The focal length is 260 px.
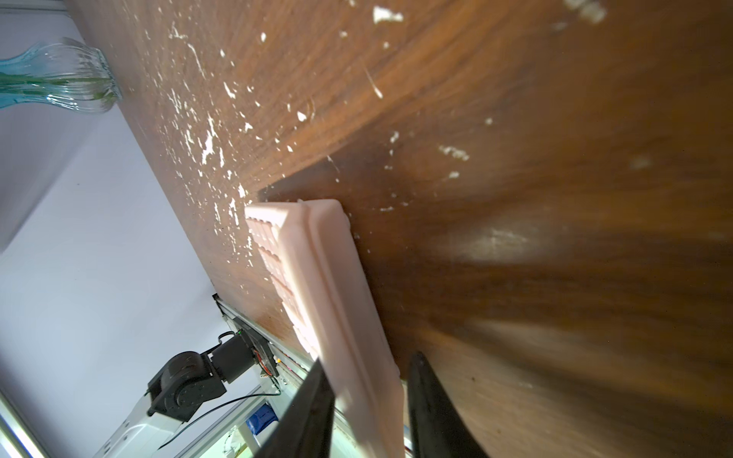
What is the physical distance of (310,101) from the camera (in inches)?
4.20

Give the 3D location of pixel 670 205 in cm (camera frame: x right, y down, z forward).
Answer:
(5.6, -0.3, 4.7)

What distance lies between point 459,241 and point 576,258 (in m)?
0.030

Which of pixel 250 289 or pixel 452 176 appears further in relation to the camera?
pixel 250 289

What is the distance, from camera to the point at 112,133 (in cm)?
59.9

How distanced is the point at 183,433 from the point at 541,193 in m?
0.952

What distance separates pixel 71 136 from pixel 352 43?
80.9cm

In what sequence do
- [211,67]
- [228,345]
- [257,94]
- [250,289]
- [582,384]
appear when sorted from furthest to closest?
[228,345] > [250,289] > [211,67] > [257,94] > [582,384]

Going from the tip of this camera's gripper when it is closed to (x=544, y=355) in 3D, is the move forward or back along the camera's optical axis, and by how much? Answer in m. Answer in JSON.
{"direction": "back", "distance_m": 0.017}

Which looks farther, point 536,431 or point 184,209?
point 184,209

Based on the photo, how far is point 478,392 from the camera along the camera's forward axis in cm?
10.6

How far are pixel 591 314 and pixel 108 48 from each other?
581 mm

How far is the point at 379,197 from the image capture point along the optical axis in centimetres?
10.1

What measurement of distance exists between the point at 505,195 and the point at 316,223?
5.5 cm

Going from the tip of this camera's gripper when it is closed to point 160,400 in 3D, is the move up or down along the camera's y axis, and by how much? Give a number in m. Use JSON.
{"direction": "down", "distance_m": 0.190}

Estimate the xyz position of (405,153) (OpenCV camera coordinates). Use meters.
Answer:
(0.013, -0.022, 0.084)

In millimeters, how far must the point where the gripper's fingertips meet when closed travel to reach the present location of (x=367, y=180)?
67

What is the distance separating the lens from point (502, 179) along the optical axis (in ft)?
0.216

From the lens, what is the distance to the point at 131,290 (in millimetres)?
622

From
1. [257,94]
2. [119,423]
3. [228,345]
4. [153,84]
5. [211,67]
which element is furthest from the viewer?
[119,423]

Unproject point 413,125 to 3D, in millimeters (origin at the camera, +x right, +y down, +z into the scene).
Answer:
(14, -28, 78)

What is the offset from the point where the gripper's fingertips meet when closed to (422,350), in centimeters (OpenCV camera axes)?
(2.6, 0.5, 2.6)

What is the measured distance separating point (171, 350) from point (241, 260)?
568 millimetres

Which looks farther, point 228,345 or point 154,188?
point 154,188

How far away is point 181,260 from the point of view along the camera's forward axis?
0.682 metres

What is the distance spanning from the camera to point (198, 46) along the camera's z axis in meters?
0.159

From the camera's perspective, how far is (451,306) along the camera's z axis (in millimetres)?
97
